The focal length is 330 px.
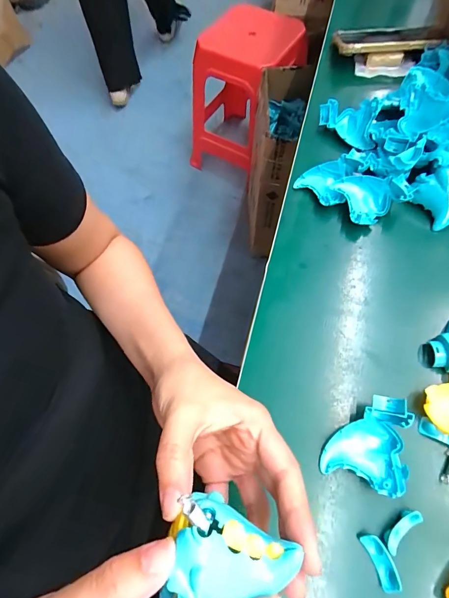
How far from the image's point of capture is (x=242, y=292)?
3.609 feet

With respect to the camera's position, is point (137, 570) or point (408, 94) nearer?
point (137, 570)

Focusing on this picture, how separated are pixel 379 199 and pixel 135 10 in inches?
66.56

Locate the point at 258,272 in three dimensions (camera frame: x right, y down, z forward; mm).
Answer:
(116, -91, 1117)

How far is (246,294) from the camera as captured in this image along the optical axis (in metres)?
1.09

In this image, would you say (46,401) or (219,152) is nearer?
(46,401)

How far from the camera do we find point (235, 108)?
1.34 metres

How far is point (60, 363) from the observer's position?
265 millimetres

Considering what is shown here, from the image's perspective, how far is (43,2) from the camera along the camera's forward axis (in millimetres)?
1953

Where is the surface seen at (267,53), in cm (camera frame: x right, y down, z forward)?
(13.1, -74.9, 100.4)

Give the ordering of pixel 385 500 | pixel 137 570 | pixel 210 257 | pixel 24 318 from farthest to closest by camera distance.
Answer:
pixel 210 257 > pixel 385 500 > pixel 24 318 > pixel 137 570

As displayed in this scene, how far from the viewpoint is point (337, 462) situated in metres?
0.26

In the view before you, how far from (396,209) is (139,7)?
1.66 meters

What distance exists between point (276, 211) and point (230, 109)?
721mm

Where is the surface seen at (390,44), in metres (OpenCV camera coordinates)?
(0.212, -0.326, 0.422)

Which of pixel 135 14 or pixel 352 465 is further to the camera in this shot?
pixel 135 14

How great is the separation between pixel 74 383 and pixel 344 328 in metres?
0.24

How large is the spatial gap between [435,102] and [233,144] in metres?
0.88

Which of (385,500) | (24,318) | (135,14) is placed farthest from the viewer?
(135,14)

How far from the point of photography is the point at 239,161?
1.13 m

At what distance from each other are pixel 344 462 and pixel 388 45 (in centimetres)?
49.5

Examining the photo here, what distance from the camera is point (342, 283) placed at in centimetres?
32.6

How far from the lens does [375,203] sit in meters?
0.35
